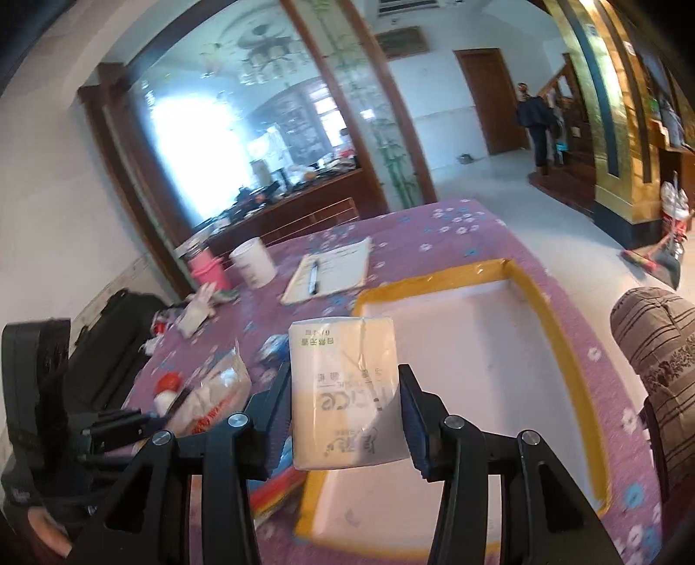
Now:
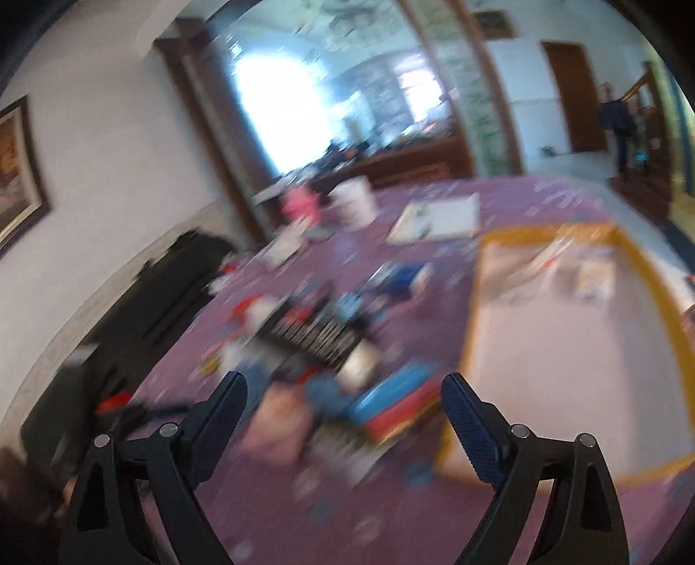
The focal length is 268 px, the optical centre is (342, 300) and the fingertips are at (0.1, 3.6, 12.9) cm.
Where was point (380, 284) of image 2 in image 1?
[268, 354]
